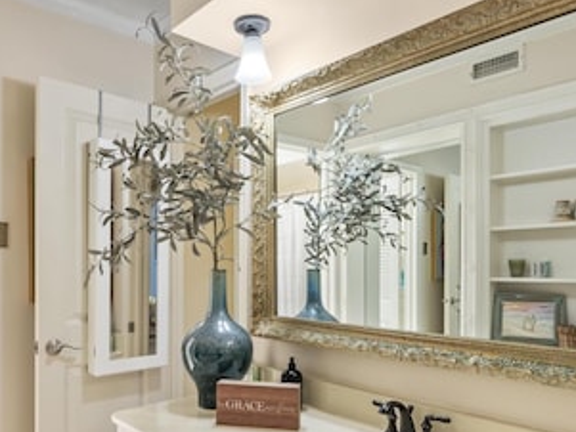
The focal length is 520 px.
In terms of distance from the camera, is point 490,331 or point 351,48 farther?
point 351,48

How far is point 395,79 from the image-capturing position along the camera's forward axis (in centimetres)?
153

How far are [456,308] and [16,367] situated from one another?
1.81 meters

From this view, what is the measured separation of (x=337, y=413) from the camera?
1.53 meters

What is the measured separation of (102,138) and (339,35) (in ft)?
3.89

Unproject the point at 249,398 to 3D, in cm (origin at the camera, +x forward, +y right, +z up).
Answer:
(141, -11, -52)

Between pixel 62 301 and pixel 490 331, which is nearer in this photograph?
pixel 490 331

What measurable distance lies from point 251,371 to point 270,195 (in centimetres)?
62

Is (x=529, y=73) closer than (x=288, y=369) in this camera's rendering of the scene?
Yes

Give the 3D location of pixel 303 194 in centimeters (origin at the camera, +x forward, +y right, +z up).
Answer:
(177, 5, 7)

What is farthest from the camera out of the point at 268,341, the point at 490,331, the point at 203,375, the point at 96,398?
the point at 96,398

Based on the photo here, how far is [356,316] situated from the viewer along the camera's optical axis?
156 cm

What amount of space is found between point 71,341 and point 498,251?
1753 millimetres

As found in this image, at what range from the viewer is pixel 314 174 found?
5.71 feet

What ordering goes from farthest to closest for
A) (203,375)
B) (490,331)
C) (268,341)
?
(268,341) > (203,375) > (490,331)

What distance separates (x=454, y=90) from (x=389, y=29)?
296mm

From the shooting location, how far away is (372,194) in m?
1.58

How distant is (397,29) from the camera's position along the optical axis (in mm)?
1540

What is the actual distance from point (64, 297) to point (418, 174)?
1.56 metres

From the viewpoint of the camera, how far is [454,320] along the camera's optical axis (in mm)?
1326

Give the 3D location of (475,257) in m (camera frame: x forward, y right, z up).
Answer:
(1.31, 0.46, -0.11)

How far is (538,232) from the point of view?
1199mm

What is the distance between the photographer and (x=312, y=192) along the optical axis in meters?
1.74
